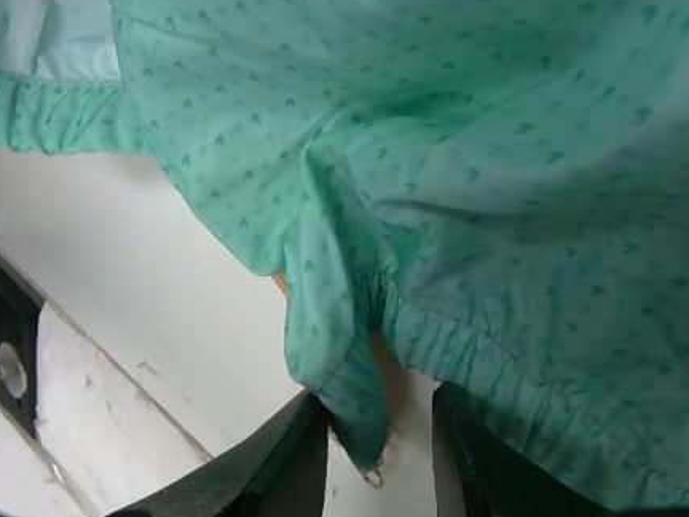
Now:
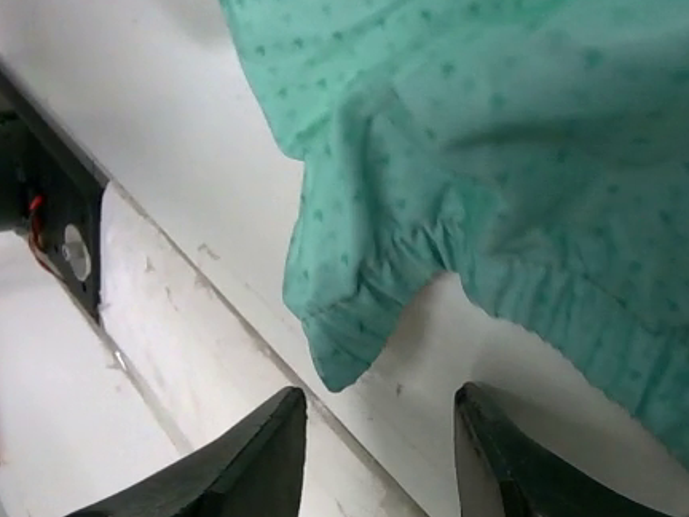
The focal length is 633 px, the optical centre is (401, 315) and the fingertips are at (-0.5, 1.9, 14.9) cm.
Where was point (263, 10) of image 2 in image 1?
[211, 159]
